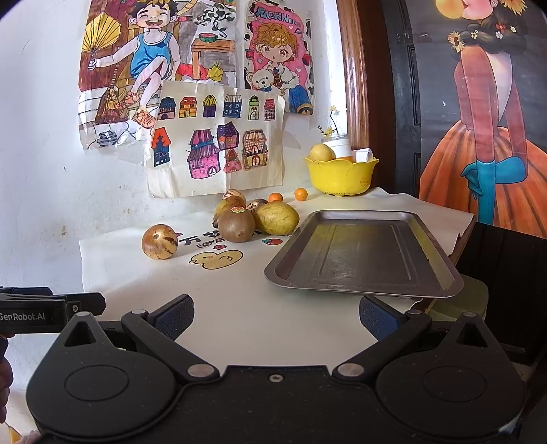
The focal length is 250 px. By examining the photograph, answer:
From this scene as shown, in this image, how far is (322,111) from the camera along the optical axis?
2.441ft

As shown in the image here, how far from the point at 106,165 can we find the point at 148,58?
0.244 m

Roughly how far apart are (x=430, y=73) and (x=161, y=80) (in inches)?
33.76

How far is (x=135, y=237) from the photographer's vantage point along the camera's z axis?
41.4 centimetres

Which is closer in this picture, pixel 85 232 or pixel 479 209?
pixel 85 232

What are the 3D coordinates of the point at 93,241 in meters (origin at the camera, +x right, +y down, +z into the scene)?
(-0.348, 0.012, 0.396)

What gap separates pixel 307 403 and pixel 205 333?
0.562ft

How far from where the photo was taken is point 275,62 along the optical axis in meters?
0.594

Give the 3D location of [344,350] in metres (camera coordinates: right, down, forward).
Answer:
(0.051, 0.086, 0.171)

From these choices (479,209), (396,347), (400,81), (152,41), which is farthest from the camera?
(400,81)

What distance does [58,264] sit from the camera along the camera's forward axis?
377mm

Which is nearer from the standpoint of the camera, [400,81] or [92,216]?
[92,216]

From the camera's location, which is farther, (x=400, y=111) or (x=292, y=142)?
(x=400, y=111)

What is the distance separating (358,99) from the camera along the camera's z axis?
677mm

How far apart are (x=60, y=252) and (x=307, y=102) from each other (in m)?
0.761

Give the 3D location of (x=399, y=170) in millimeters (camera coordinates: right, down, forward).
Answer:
(468, -249, 872)

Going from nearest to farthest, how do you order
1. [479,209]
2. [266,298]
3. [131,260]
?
[266,298] < [131,260] < [479,209]

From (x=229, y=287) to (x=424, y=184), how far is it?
2.777ft

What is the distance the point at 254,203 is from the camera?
0.447 metres

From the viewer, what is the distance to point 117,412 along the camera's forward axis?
35 millimetres

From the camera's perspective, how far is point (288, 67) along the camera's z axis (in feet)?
2.043

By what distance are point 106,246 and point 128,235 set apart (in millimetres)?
52

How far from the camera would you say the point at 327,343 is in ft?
0.594
